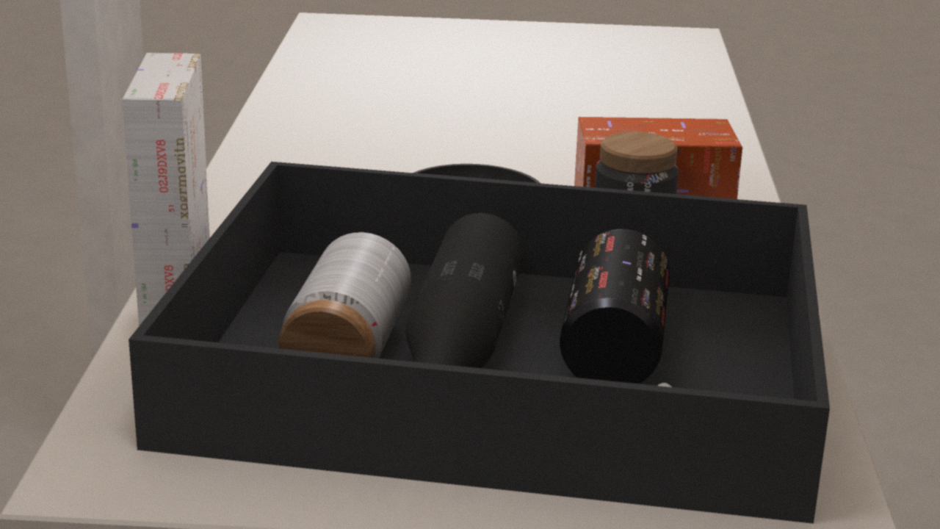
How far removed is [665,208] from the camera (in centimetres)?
110.7

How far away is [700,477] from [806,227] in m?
0.270

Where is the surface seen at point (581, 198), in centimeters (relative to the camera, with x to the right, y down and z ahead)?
(8.2, -4.8, 111.5)

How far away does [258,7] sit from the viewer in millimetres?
4992

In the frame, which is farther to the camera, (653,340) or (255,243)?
(255,243)

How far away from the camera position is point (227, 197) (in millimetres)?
1280

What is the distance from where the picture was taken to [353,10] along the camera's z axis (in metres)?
4.988

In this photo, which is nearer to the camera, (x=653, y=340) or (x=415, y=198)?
(x=653, y=340)

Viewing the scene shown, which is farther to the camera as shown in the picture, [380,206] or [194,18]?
[194,18]

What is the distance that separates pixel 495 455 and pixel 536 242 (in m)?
0.294

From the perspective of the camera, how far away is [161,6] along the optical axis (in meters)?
4.971

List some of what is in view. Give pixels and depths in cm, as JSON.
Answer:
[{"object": "can", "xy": [616, 308], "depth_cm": 95.7}, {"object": "jar", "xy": [349, 299], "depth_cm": 95.7}]

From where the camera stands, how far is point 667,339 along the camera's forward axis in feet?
3.459

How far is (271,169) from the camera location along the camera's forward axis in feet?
3.720

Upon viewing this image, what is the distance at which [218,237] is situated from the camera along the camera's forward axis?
1.016m

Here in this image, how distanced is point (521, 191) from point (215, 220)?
271 mm

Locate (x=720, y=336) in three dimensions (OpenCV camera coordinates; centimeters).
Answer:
(17.5, 5.1, 105.9)

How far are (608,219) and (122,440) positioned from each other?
0.396 metres
